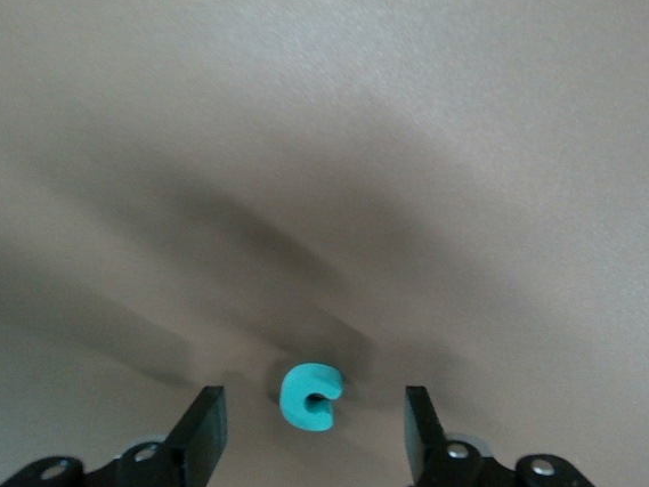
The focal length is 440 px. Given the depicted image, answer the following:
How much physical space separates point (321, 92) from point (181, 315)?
9.2 centimetres

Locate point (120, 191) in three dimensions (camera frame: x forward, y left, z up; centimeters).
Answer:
(14.9, 6.8, 1.8)

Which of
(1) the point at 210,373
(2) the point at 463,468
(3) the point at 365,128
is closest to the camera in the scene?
(2) the point at 463,468

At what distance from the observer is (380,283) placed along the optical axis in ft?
0.518

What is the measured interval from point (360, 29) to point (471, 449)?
0.404ft

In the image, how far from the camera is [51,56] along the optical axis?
137 millimetres

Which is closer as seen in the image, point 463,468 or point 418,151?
point 463,468

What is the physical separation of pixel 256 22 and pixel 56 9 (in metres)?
0.059

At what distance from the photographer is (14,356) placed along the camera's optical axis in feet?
0.549

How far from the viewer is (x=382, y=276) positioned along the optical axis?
0.516 feet

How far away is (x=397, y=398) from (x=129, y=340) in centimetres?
10.4

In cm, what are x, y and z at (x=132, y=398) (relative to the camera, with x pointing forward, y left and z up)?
(17.2, 7.3, -6.0)

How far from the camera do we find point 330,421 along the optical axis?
0.546 feet

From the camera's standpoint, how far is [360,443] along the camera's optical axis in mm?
178

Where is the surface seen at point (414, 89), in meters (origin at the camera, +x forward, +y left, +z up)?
(0.139, -0.029, 0.049)

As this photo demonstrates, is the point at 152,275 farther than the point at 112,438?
No

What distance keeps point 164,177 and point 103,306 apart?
0.054 m

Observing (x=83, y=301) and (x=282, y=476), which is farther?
(x=282, y=476)

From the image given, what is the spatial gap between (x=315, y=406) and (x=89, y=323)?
8.8 centimetres

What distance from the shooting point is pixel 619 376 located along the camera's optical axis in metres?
0.169

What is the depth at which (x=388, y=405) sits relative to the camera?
0.173 meters

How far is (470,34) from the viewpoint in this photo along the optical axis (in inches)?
5.27

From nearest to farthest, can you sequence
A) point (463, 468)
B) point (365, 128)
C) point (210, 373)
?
point (463, 468), point (365, 128), point (210, 373)
